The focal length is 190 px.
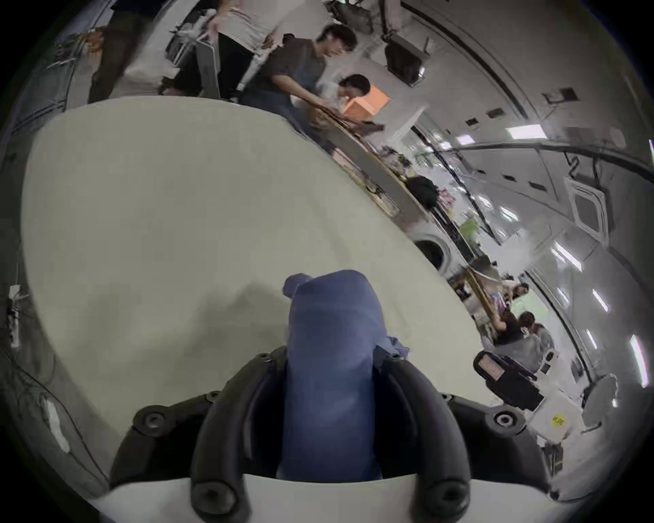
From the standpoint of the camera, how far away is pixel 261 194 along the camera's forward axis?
0.293 m

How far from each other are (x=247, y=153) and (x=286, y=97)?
1009mm

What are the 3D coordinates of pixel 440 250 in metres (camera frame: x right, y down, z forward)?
(0.905, -0.093, 1.378)

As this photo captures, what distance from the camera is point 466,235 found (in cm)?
124.8

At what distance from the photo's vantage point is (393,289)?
43.6 centimetres

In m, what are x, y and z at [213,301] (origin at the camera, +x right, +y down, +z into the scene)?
(-0.101, 0.035, 0.152)

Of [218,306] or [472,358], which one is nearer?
[218,306]

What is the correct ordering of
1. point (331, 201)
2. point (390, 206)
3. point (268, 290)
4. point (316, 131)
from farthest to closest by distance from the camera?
point (390, 206)
point (316, 131)
point (331, 201)
point (268, 290)

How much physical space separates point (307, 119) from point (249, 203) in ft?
3.981

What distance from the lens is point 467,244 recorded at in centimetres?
127.4

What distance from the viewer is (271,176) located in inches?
13.81

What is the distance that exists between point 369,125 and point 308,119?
468 mm

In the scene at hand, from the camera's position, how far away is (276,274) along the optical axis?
0.225 meters

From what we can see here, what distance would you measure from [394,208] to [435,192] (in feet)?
1.203

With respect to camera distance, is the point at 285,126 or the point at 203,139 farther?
the point at 285,126

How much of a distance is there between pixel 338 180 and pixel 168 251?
2.106ft

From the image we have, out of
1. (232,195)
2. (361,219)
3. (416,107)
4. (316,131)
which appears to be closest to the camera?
(232,195)

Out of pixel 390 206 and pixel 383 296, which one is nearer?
pixel 383 296

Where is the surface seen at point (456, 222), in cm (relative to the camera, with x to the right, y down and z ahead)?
(103.6, -31.7, 131.1)

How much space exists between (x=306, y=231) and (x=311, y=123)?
119.9 cm

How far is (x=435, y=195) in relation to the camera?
45.54 inches

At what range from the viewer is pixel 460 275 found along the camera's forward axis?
144.3 cm

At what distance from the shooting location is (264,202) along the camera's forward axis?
28.7 centimetres
